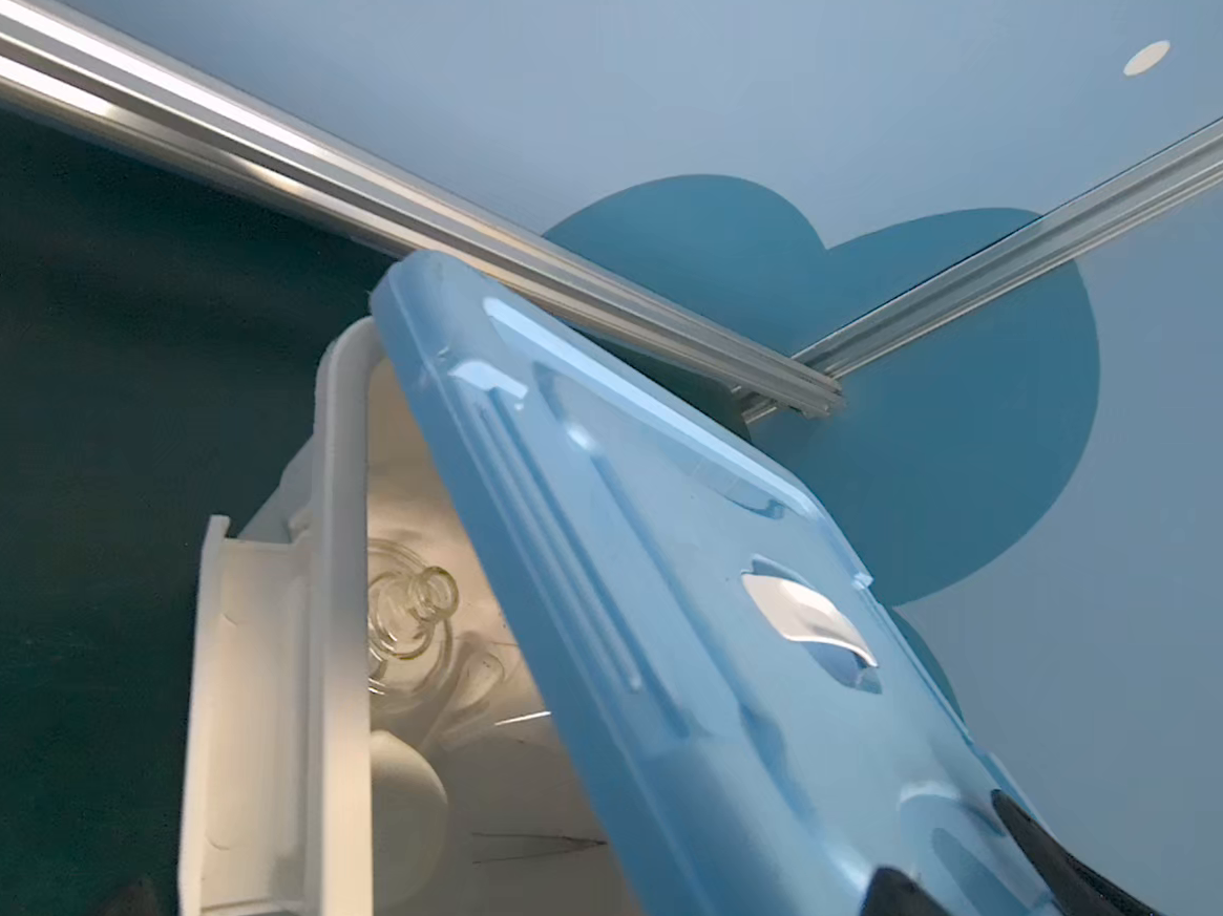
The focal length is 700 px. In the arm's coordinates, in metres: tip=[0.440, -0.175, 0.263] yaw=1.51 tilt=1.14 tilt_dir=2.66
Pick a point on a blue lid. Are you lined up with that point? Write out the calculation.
Blue lid: pixel (757, 842)
Where the gripper would land if lowered vertically: (59, 895)
Error right in the picture ≈ 0.043 m
Error up in the picture ≈ 0.006 m
Picture right, in the arm's axes = (cos(yaw), sin(yaw)) = (cos(1.51), sin(1.51)) = (0.061, 0.998)
Picture up, in the arm's axes = (-sin(yaw), cos(yaw)) = (-0.998, 0.061)
Move = error right · picture right + error up · picture up = 0.043 · (0.061, 0.998) + 0.006 · (-0.998, 0.061) = (-0.003, 0.043) m
Target = tip + move = (0.440, -0.175) + (-0.003, 0.043) = (0.437, -0.132) m
Distance to move = √((-0.003)² + 0.043²) = 0.043 m
Lined up (within 0.02 m)? 0.043 ≥ 0.02, so no
